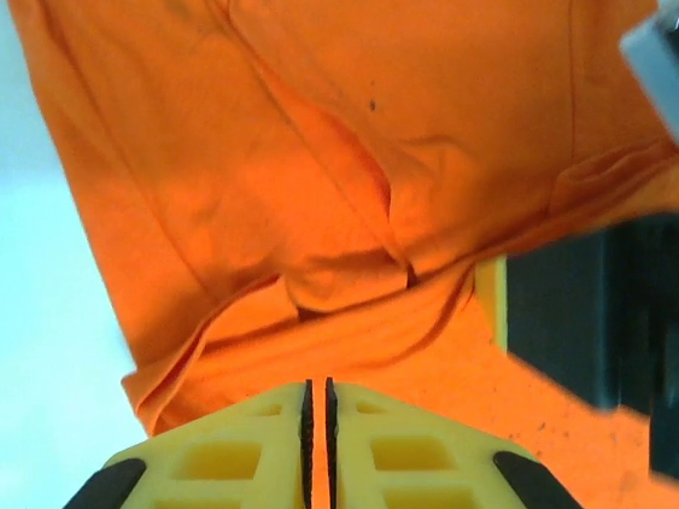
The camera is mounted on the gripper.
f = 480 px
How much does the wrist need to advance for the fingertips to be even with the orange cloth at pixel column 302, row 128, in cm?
Roughly 13.9 cm.
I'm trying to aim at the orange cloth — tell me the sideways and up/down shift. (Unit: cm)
0.7 cm left; 2.2 cm up.
